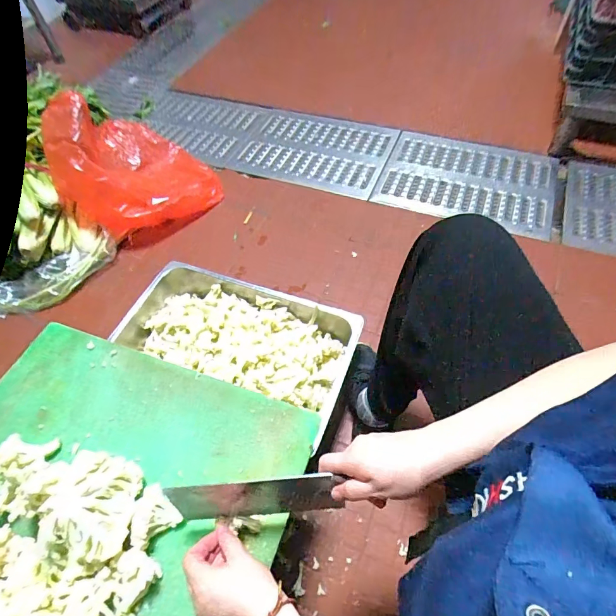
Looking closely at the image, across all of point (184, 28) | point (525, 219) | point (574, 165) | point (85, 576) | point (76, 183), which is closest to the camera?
point (85, 576)

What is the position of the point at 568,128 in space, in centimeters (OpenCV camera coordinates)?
(95.5, -65.8, 138.6)

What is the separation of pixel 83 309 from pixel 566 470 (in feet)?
4.178

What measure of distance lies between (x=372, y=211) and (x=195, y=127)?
91.0 cm

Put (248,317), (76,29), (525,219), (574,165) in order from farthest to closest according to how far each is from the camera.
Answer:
(76,29) → (574,165) → (525,219) → (248,317)

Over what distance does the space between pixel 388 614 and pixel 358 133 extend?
1.516 meters

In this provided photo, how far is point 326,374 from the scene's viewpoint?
866 millimetres

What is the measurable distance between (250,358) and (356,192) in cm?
78.6

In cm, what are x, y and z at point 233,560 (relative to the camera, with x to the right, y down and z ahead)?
(-8.3, 28.4, 42.4)

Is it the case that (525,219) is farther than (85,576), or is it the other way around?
(525,219)

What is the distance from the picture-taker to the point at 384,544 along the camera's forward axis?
0.752 m

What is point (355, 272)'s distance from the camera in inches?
45.37

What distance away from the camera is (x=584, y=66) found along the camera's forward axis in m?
1.285

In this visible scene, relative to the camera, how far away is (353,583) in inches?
28.33

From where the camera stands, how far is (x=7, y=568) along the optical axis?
0.485m

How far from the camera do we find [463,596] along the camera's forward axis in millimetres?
237

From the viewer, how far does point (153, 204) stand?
47.31 inches

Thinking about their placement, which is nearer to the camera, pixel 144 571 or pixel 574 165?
pixel 144 571

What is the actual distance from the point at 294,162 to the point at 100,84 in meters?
1.186

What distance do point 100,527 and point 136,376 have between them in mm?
236

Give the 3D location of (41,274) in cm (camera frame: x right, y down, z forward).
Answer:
(-78.8, -10.0, 111.7)

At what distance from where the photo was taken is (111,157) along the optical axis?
130.6 cm

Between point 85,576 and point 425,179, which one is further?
point 425,179
